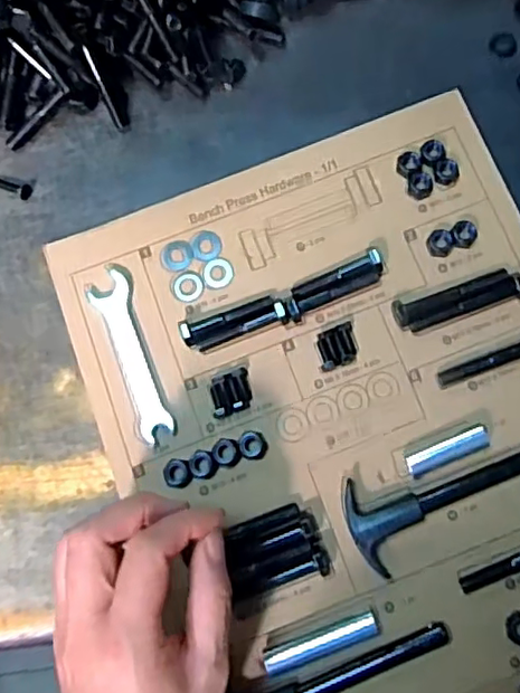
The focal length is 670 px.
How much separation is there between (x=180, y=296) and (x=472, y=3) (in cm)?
29.3

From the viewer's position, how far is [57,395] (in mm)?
449

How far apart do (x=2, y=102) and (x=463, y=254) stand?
0.330m

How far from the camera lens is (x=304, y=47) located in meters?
0.461

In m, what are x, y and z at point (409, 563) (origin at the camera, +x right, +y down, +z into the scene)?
(0.088, 0.126, 0.399)

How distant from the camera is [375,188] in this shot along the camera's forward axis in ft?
1.431

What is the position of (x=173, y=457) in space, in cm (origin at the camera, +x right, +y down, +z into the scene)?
(-5.2, 6.7, 42.4)

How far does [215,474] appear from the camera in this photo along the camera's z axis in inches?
16.66

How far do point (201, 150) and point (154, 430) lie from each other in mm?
191

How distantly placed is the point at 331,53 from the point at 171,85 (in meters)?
0.116

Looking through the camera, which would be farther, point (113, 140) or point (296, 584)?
point (113, 140)

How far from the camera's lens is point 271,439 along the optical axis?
42.1 cm

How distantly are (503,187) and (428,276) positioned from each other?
0.079m

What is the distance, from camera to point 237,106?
461 mm

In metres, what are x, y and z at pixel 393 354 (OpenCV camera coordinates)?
(0.084, 0.005, 0.419)

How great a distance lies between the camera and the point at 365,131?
443 mm

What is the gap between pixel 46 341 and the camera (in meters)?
0.453

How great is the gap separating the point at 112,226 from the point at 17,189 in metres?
0.077

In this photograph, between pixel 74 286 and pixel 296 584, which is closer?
pixel 296 584

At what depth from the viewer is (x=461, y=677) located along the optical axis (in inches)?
15.27

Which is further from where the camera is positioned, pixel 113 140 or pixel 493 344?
pixel 113 140
